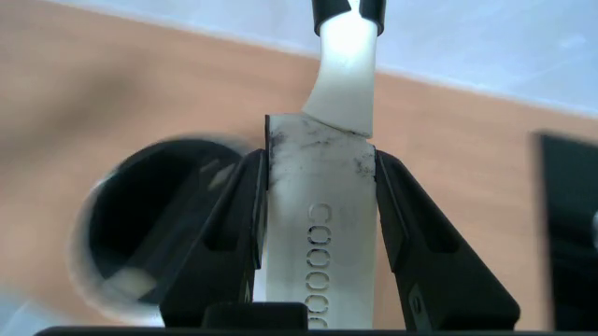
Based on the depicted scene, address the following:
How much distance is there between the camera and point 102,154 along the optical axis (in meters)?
0.529

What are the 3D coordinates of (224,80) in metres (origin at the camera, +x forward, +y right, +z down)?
(0.641, -0.151, -0.176)

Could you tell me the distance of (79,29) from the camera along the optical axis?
2.524ft

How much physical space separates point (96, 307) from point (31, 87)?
522mm

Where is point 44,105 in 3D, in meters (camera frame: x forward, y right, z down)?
(0.607, -0.501, -0.118)

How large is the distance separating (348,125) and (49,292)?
0.477 meters

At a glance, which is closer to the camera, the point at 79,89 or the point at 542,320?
the point at 542,320

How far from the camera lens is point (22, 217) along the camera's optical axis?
0.461 metres

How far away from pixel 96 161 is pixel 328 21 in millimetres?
533

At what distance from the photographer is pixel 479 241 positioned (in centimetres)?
43.3

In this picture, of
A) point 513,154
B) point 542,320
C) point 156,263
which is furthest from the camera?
point 513,154

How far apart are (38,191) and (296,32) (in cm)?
56.1

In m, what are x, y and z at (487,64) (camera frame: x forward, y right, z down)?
(0.577, 0.358, -0.189)

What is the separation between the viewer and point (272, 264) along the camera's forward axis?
0.389ft

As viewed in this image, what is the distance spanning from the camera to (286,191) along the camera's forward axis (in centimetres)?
11.8

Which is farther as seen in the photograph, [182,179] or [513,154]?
[513,154]

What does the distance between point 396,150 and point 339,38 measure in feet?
1.397

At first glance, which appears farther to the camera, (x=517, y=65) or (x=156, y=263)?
(x=517, y=65)

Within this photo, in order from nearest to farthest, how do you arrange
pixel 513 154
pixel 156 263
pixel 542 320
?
pixel 156 263 → pixel 542 320 → pixel 513 154

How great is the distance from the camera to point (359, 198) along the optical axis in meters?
0.120

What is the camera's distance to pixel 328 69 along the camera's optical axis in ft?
0.407

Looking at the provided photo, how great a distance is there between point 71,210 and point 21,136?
8.55 inches

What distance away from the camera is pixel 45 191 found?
0.486 meters
